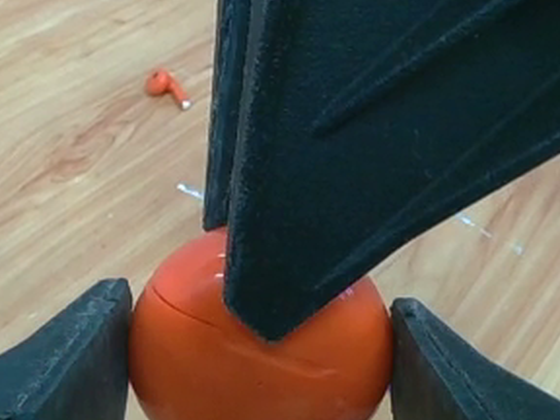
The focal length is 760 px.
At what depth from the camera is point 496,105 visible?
0.112 metres

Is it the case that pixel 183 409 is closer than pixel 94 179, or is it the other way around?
pixel 183 409

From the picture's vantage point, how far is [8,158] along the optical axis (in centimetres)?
42.2

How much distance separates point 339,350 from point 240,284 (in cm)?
2.4

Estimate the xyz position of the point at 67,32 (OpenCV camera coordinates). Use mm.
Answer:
(-141, -117, 499)

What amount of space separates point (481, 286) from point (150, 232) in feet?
0.558

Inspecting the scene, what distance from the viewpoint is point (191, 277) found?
0.429ft

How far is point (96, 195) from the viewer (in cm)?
40.8

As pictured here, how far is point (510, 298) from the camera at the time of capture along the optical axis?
0.378m

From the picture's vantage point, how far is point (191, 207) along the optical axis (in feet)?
1.333

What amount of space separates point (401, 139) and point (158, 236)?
293mm

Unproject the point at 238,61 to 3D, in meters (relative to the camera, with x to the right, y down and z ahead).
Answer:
(-0.007, -0.026, 0.131)

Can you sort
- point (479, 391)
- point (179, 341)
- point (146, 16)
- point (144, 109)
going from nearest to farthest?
1. point (479, 391)
2. point (179, 341)
3. point (144, 109)
4. point (146, 16)

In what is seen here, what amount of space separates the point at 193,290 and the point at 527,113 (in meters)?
0.061

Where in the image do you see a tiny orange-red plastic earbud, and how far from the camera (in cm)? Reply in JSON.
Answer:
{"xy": [164, 88], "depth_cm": 46.1}

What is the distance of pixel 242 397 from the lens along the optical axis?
131 mm

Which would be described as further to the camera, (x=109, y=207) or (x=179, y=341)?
(x=109, y=207)

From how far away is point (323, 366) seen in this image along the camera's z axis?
0.130 m
